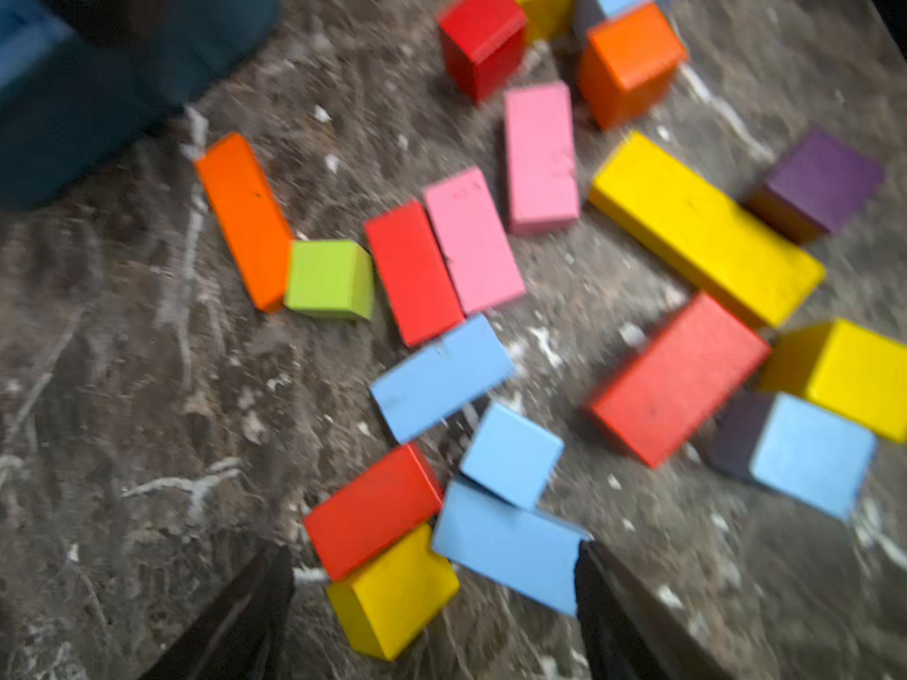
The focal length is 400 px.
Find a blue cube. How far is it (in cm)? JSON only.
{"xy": [786, 444], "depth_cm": 13.8}
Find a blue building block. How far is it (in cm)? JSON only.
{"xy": [462, 365], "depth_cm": 17.8}
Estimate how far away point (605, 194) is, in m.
0.18
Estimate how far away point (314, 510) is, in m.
0.18
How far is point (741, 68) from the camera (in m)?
0.18
